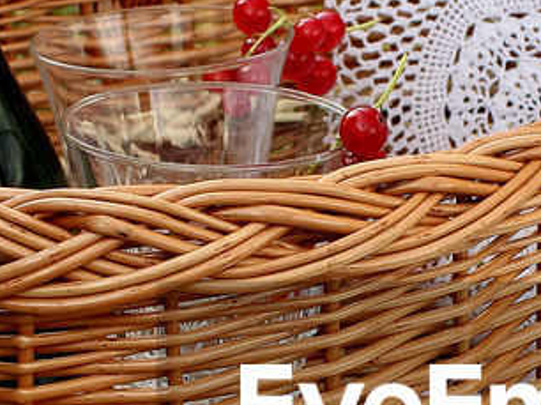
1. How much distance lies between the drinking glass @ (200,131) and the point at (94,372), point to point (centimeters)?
The distance is about 17.7 cm.
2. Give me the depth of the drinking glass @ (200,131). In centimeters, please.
Maybe 97.9 cm.
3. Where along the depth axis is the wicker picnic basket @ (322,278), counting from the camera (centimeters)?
Maybe 82.2 cm.
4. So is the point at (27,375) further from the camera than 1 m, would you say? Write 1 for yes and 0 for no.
0
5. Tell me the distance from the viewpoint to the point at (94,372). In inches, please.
Looks like 32.4 in.
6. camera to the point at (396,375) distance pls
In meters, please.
Depth: 0.872 m.
